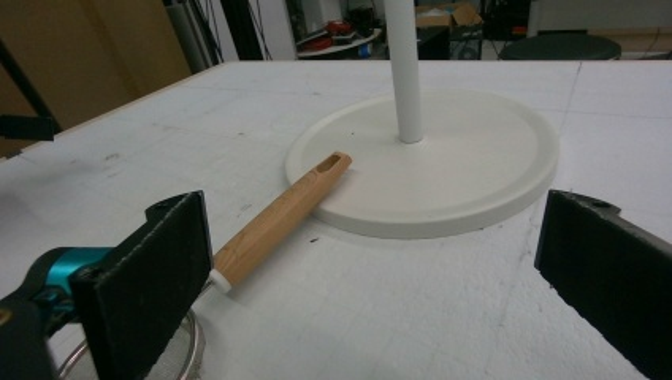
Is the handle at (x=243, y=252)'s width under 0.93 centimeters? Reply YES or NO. NO
